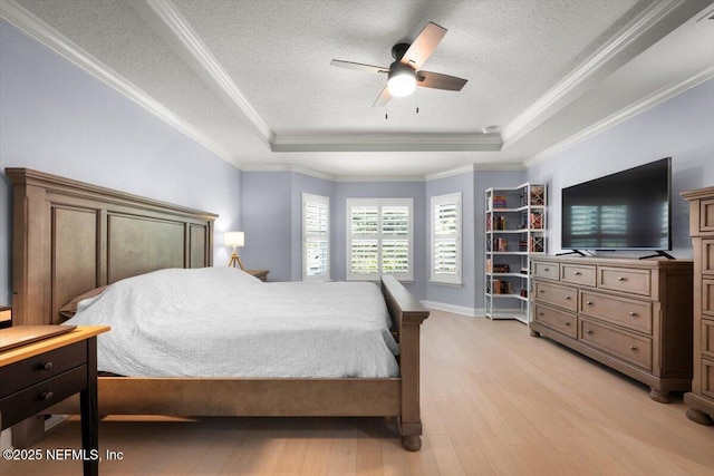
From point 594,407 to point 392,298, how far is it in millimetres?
1509

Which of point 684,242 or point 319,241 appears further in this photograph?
point 319,241

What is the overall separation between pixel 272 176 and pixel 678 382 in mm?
4840

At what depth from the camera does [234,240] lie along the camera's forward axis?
160 inches

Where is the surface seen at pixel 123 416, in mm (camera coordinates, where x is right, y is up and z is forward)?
(-1461, -1116, 2010)

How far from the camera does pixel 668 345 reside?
2225 millimetres

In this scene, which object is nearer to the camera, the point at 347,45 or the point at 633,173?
the point at 347,45

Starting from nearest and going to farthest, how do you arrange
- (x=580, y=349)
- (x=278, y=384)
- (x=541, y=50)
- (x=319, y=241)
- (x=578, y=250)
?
(x=278, y=384)
(x=541, y=50)
(x=580, y=349)
(x=578, y=250)
(x=319, y=241)

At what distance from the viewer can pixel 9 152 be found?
172 cm

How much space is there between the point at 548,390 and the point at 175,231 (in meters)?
3.40

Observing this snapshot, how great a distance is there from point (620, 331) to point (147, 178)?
410 centimetres

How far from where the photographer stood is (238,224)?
481 centimetres

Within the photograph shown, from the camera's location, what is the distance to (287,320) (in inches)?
70.9

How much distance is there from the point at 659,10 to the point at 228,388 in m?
3.30

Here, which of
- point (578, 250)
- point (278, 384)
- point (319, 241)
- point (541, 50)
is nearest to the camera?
point (278, 384)

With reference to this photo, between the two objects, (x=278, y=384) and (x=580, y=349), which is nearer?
(x=278, y=384)

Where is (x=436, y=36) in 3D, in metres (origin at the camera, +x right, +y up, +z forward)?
(0.46, 1.17, 1.86)

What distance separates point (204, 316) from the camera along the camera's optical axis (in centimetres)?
194

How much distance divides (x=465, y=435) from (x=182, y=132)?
11.8ft

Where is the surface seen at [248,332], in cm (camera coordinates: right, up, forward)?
(-58, -51, 172)

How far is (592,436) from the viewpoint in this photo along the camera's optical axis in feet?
5.99

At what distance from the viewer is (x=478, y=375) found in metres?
2.66

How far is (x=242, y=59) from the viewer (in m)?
2.48
